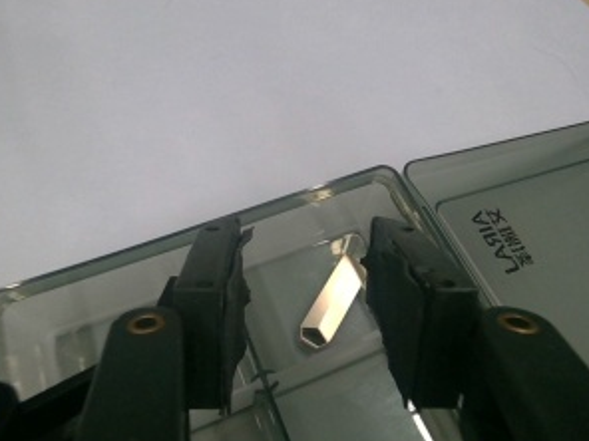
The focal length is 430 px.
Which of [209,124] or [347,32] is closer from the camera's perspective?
[209,124]

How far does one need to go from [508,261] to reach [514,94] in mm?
108

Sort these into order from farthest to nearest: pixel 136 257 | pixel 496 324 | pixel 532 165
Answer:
pixel 532 165, pixel 136 257, pixel 496 324

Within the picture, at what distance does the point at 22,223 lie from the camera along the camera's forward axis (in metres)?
0.17

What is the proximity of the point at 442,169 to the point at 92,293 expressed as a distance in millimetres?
132

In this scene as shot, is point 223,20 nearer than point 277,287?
No

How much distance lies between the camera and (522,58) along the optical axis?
0.25 meters

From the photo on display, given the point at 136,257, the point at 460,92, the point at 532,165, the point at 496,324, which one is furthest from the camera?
the point at 460,92

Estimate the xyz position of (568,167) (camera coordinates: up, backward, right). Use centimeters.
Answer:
(2.3, -19.6, 12.0)

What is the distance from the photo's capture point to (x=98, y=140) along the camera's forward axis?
189 mm

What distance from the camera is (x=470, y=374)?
0.07m

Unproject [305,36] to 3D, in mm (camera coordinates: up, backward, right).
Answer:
(100, -236, 6)

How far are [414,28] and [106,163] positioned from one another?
18.3 centimetres

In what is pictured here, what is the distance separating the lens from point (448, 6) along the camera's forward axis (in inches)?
10.31

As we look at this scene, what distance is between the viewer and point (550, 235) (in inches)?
7.12

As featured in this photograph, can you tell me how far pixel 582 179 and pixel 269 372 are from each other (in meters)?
0.16

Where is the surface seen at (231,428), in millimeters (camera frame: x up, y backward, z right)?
(-68, -139, -21)

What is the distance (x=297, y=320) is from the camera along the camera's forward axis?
0.521 ft

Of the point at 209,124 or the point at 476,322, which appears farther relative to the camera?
the point at 209,124

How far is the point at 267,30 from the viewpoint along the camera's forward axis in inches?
9.28

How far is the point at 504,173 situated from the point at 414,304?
128 millimetres

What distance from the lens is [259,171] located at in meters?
0.19

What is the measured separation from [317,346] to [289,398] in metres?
0.02
